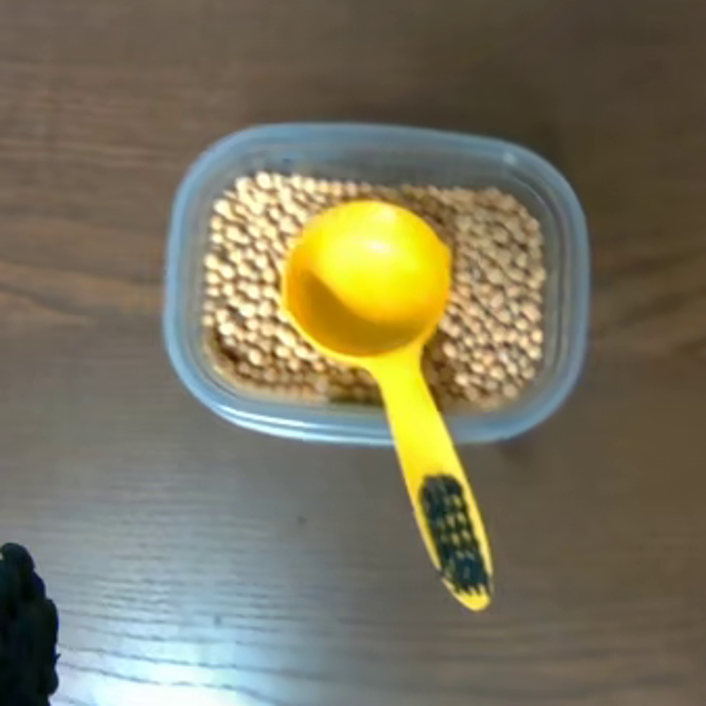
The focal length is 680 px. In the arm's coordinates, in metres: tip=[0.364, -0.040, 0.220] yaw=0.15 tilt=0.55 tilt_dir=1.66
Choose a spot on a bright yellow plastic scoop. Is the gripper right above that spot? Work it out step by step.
Bright yellow plastic scoop: pixel (370, 291)
Going straight down, the gripper lands at: (345, 480)
Offset right in the image ≈ 0.009 m
Offset up in the image ≈ 0.079 m
Image right, in the arm's axes = (cos(yaw), sin(yaw)) = (cos(0.15), sin(0.15)) = (0.989, 0.149)
Image up, in the arm's axes = (-sin(yaw), cos(yaw)) = (-0.149, 0.989)
Move = offset right × image right + offset up × image up = 0.009 × (0.989, 0.149) + 0.079 × (-0.149, 0.989) = (-0.003, 0.079) m
Target = tip + move = (0.364, -0.040) + (-0.003, 0.079) = (0.361, 0.039) m
Distance to move = √((-0.003)² + 0.079²) = 0.079 m
Lined up (within 0.02 m)? 0.079 ≥ 0.02, so no
